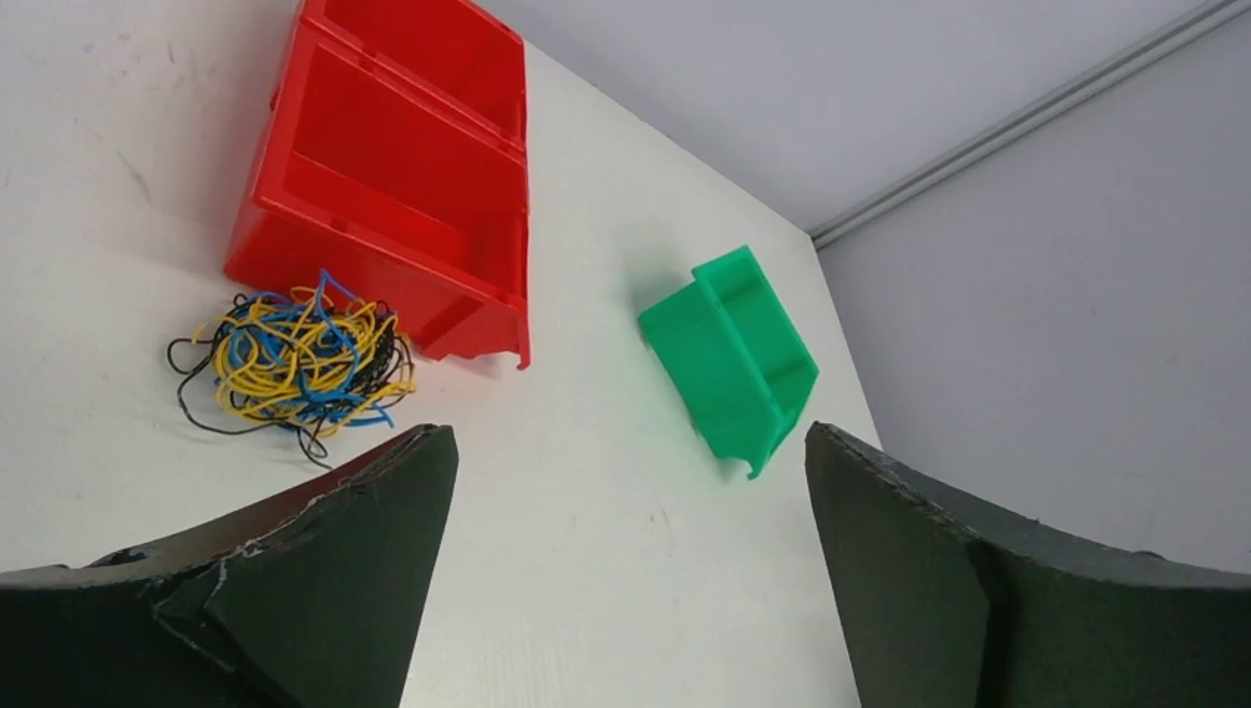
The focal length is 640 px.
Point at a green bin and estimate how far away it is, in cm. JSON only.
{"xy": [719, 331], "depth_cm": 51.9}
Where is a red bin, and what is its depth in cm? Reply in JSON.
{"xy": [388, 195], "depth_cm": 41.0}
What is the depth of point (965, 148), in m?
0.876
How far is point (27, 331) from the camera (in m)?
0.252
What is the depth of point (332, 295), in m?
0.311
